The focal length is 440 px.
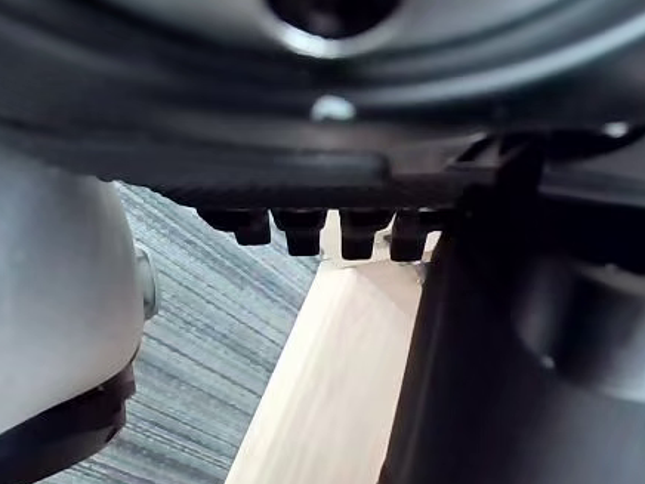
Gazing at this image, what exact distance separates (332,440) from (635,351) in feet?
1.602

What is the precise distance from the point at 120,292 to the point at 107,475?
15.72 inches

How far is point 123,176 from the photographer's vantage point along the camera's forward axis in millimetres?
70

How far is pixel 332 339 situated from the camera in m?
0.510

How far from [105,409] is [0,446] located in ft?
0.064

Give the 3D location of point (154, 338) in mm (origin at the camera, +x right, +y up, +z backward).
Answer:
(-170, -99, -451)

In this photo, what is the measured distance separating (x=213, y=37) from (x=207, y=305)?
0.466 meters

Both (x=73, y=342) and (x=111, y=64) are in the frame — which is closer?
(x=111, y=64)

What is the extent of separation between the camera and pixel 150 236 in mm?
466

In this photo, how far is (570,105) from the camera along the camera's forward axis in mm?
51

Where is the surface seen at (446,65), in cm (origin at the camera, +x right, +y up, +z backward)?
(1.4, 1.9, -4.9)

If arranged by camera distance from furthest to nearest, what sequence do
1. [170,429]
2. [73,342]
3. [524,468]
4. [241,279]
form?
[241,279] → [170,429] → [73,342] → [524,468]

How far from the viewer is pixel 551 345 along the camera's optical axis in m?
0.044

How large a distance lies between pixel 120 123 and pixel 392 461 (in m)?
0.060

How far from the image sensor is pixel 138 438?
42.5 centimetres

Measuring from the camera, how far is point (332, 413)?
488 millimetres

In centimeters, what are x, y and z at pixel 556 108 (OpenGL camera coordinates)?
(2.7, 1.5, -5.1)

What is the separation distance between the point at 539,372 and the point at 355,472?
51.4 centimetres

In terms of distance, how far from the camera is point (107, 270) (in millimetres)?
92

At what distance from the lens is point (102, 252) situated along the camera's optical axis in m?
0.091

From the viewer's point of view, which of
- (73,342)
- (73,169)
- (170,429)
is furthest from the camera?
(170,429)

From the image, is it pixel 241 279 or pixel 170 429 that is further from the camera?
pixel 241 279

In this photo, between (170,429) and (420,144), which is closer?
(420,144)
